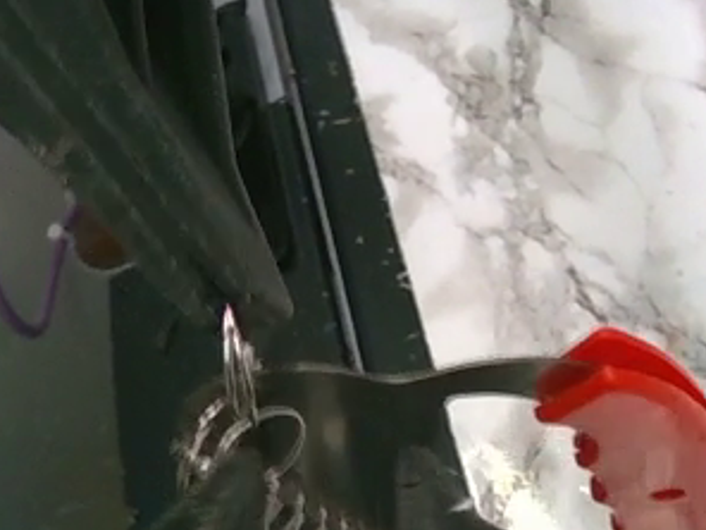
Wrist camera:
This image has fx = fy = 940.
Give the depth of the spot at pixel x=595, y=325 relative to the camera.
36.2 centimetres

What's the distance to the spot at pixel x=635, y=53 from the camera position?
41.4 centimetres

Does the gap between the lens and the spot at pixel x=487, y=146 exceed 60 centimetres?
no

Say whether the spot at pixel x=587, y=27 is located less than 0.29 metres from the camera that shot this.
no

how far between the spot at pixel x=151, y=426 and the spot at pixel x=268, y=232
11.0 centimetres

